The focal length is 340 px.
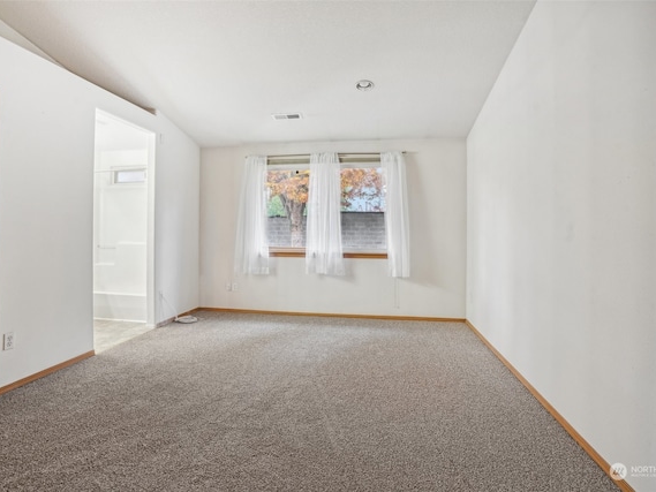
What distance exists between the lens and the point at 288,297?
15.0 feet

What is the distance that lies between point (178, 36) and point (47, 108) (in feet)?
3.65

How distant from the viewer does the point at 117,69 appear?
3118 millimetres

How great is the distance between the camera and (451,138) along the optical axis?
428 centimetres

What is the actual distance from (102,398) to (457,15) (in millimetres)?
3494

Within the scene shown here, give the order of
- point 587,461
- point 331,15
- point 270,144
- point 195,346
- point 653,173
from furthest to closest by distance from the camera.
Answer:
point 270,144, point 195,346, point 331,15, point 587,461, point 653,173

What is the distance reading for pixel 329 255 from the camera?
4.35 meters

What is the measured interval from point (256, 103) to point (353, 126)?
1140mm

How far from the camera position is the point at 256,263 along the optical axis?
4.53m

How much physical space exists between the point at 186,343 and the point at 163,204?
5.37 ft

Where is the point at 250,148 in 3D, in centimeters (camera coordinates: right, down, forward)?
(-105, -133, 467)

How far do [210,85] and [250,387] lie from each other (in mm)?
2805

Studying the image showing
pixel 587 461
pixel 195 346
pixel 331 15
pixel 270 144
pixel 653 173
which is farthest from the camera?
pixel 270 144

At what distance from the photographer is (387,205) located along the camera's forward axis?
4266 mm

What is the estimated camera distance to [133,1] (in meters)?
2.42

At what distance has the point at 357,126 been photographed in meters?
4.05

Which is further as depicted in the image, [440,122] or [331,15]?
[440,122]

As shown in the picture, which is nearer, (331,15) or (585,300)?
(585,300)

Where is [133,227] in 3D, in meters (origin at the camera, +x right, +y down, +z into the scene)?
(-2.45, -0.23, 4.30)

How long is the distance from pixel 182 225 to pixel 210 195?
633mm

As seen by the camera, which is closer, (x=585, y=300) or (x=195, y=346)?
(x=585, y=300)

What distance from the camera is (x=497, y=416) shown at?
1990 mm

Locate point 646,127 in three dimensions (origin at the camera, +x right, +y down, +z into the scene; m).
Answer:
(1.20, -0.45, 1.31)
